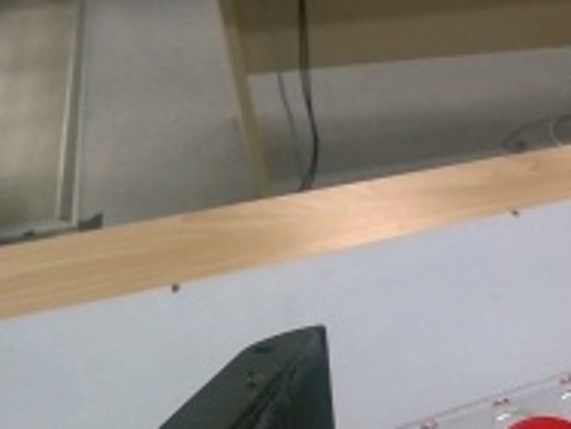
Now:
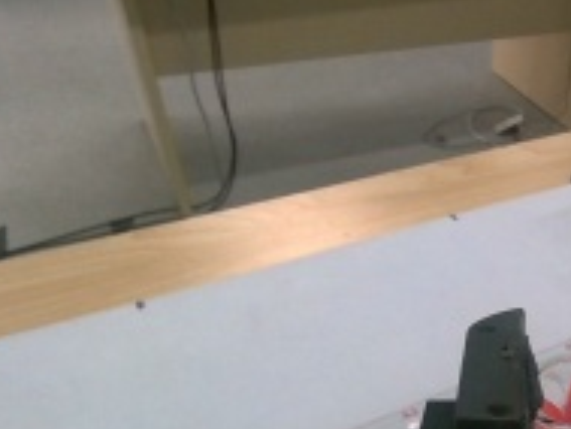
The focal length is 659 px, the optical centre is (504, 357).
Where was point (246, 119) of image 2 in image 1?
[330, 119]
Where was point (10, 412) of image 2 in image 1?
[27, 391]
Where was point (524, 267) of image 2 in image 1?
out of view
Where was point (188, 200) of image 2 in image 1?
[270, 196]
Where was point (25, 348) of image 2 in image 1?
[54, 326]
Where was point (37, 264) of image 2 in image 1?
[86, 242]
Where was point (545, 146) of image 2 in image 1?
out of view
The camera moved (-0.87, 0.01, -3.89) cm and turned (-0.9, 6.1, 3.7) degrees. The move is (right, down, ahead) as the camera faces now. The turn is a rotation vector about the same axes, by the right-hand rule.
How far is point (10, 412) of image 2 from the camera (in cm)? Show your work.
Match in image 1: (27, 391)
Lens distortion: too large to triangulate
Depth ≈ 30.2 cm
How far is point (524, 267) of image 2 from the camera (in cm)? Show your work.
Match in image 1: out of view, so can't triangulate
Depth ≈ 41.5 cm
